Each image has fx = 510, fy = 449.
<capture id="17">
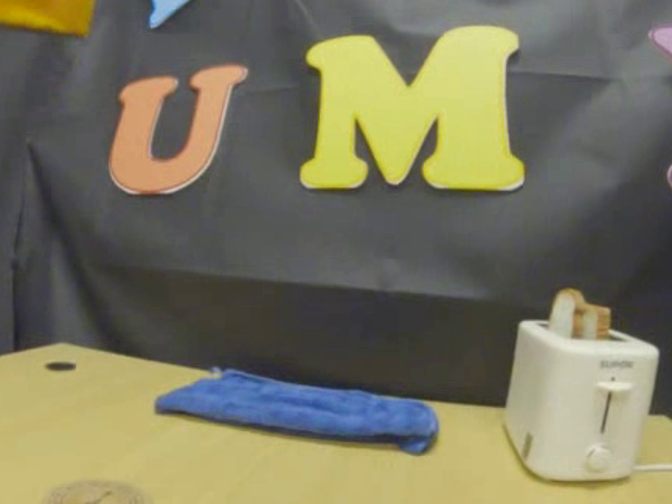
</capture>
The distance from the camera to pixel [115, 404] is 24 inches.
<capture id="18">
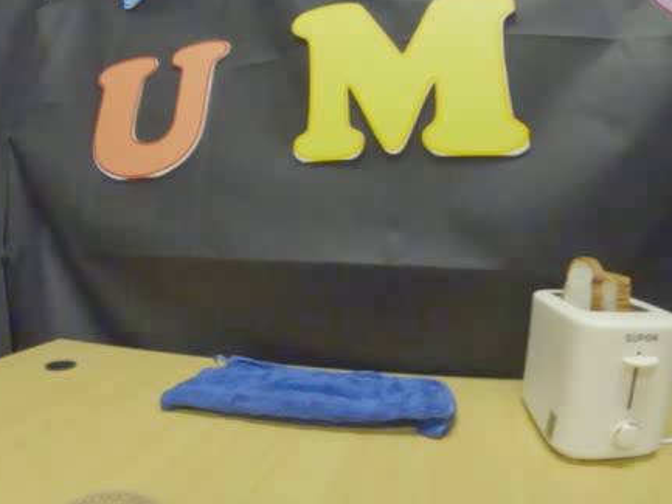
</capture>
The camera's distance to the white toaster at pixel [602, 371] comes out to 16 inches.
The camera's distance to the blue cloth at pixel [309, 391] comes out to 23 inches.
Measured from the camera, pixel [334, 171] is 30 inches away.
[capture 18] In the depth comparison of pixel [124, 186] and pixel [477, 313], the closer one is pixel [477, 313].
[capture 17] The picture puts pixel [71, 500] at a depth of 13 inches.
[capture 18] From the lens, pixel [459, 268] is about 27 inches away.
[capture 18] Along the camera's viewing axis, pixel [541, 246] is 25 inches out.
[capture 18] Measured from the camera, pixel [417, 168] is 28 inches away.
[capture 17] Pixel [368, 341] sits 30 inches from the camera.
